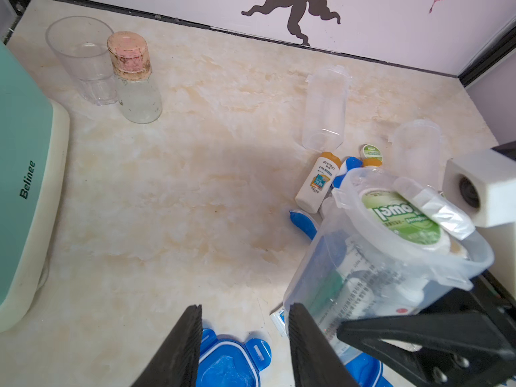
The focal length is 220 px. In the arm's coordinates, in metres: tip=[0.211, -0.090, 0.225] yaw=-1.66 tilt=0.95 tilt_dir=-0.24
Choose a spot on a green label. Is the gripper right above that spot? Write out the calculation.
Green label: at (405, 221)
Going straight down, the gripper lands at: (207, 314)
Gap right in the image ≈ 0.083 m
Gap up in the image ≈ 0.042 m
Image right, in the arm's axes = (cos(yaw), sin(yaw)) = (cos(-1.66), sin(-1.66)) = (-0.089, -0.996)
Image up, in the arm's axes = (-sin(yaw), cos(yaw)) = (0.996, -0.089)
Move = gap right * image right + gap up * image up = 0.083 * (-0.089, -0.996) + 0.042 * (0.996, -0.089) = (0.034, -0.086) m
Target = tip + move = (0.211, -0.090) + (0.034, -0.086) = (0.245, -0.176) m
Distance to move = sqrt(0.034^2 + (-0.086)^2) = 0.092 m
Lined up (within 0.02 m)? 0.092 >= 0.02, so no
